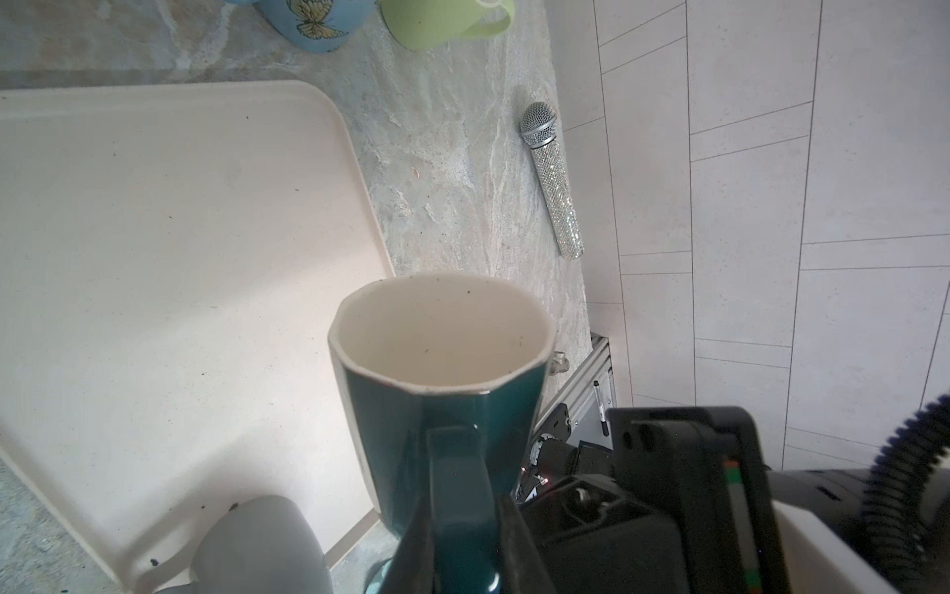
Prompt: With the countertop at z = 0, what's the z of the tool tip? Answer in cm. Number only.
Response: 23.6

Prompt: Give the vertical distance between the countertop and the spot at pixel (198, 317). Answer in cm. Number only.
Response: 0.0

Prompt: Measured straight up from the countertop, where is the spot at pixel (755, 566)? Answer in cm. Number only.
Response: 29.6

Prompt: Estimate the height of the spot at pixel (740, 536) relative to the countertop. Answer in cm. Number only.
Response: 29.2

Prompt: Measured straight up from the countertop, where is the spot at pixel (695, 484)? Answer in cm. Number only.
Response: 28.1

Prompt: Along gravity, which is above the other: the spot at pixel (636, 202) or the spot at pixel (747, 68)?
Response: spot at pixel (747, 68)

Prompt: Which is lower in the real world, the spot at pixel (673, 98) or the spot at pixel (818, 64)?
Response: spot at pixel (673, 98)

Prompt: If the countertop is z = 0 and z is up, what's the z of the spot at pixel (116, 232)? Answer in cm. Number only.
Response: 0.0

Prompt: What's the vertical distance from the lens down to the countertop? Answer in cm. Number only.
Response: 30.0

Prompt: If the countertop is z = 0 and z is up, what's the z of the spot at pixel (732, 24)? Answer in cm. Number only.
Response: 21.4

